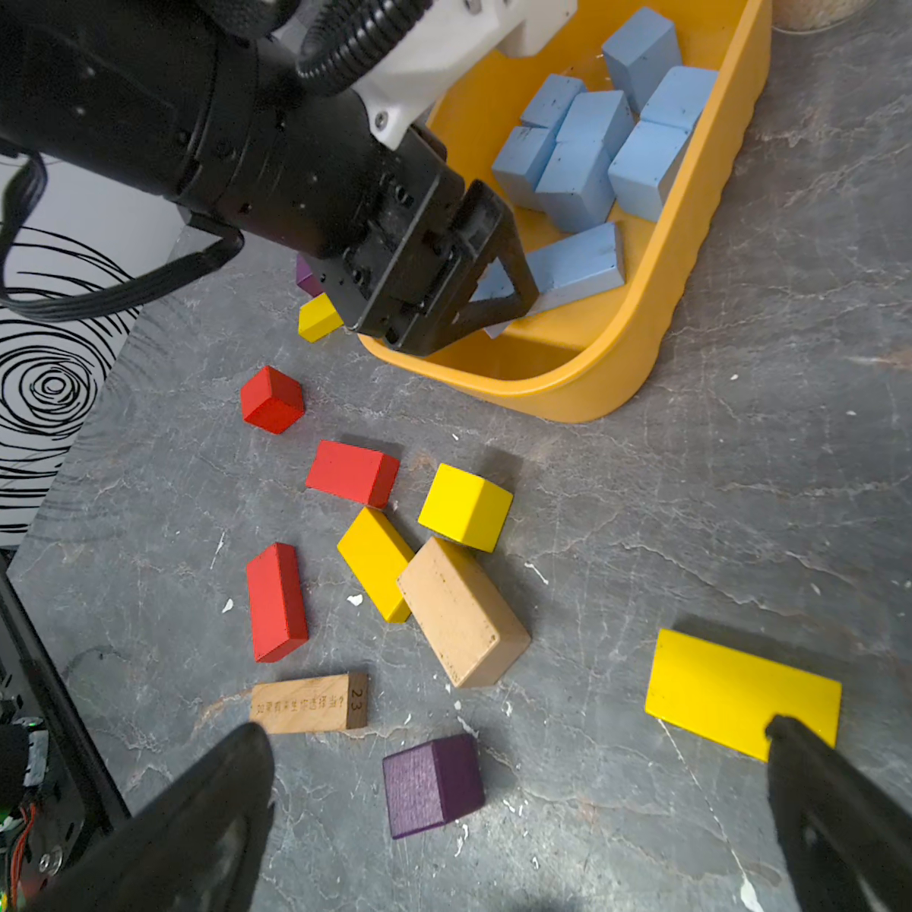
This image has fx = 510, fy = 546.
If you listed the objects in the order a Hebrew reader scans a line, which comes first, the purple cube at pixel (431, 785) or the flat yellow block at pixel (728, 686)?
the flat yellow block

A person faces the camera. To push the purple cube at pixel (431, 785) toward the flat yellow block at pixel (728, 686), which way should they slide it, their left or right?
left

